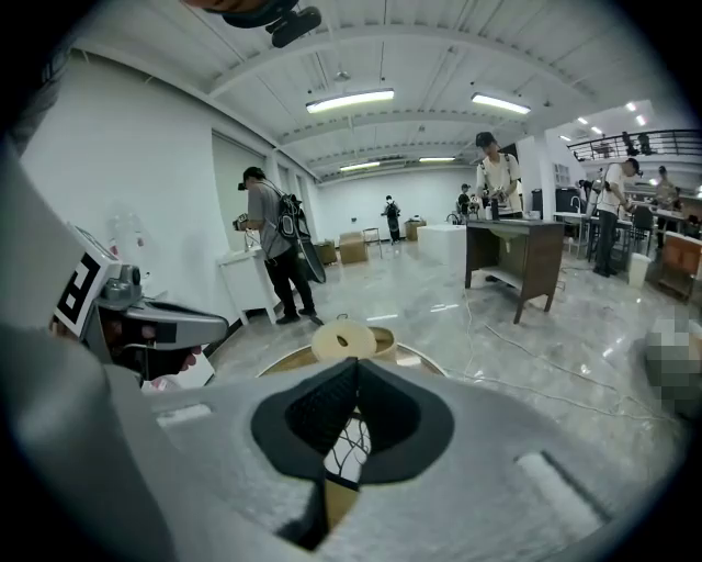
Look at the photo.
How much more remote from the camera is the spot at (408,145) than the spot at (366,267)? (in feet) Leave out the unit.
2.2
Which sits in front relative to the camera, the spot at (255,291) or the spot at (359,236)?
spot at (255,291)
Which one is closer to the lens, the spot at (445,344) or the spot at (400,294), in this image?
spot at (445,344)
Is the spot at (488,226) at less than 2 feet from the camera?
no
Measure the straight-line distance from the spot at (445,344) to the spot at (359,236). (in feet) Leave out the unit.
10.9
